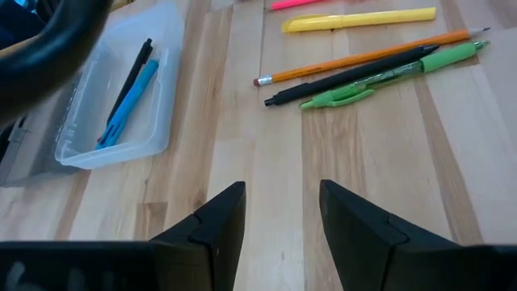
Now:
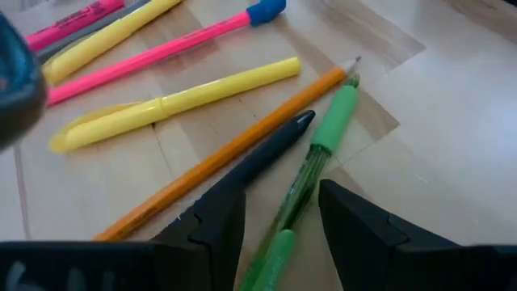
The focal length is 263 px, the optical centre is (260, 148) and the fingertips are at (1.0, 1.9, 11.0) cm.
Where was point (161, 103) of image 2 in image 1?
[342, 19]
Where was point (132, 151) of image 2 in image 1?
[317, 41]
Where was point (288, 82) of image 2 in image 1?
[424, 23]
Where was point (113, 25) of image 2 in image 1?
out of view
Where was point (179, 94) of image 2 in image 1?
[353, 16]
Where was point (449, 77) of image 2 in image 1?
out of view
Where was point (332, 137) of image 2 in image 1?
[435, 64]
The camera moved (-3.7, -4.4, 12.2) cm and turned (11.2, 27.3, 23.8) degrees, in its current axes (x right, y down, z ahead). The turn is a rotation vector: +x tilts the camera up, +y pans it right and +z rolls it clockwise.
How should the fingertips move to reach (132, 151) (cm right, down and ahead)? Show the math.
Match in image 1: (317, 41)
Lens distortion: small
Without the rotation = (317, 41) rotated by (-11.2, -27.3, -23.8) degrees = (155, 106)
Shift in y = 106 - 151 = -45 px
Pixels from centre = 106 - 148 = -42 px
Depth = (focal length * move down - pixels from centre * move ahead) / shift = (263 * (-4.4) - (-42) * 12.2) / (-45) = (-1157.2 - (-512.4)) / (-45) = -644.8 / (-45) = 14.3 cm
Right of the camera = (x - centre x) * depth / focal length = (132 - 260) * 14.3 / 263 = -7.0 cm
Down from the camera = (y - centre y) * depth / focal length = (151 - 148) * 14.3 / 263 = 0.2 cm
From the fingertips = (right, down, depth) - fingertips = (-7.0, 0.2, 14.3) - (1.0, 1.9, 11.0) = (-8.0, -1.7, 3.3) cm
Is that point where the fingertips would close? no
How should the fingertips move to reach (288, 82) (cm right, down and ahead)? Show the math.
Match in image 1: (424, 23)
Lens distortion: small
Without the rotation = (424, 23) rotated by (-11.2, -27.3, -23.8) degrees = (237, 69)
Shift in x = 237 - 288 = -51 px
Pixels from centre = 237 - 260 = -23 px
Depth = (focal length * move right - pixels from centre * move ahead) / shift = (263 * (-3.7) - (-23) * 12.2) / (-51) = (-973.1 - (-280.6)) / (-51) = -692.5 / (-51) = 13.6 cm
Right of the camera = (x - centre x) * depth / focal length = (288 - 260) * 13.6 / 263 = 1.4 cm
Down from the camera = (y - centre y) * depth / focal length = (82 - 148) * 13.6 / 263 = -3.4 cm
From the fingertips = (right, down, depth) - fingertips = (1.4, -3.4, 13.6) - (1.0, 1.9, 11.0) = (0.4, -5.3, 2.6) cm
Is that point where the fingertips would close? no
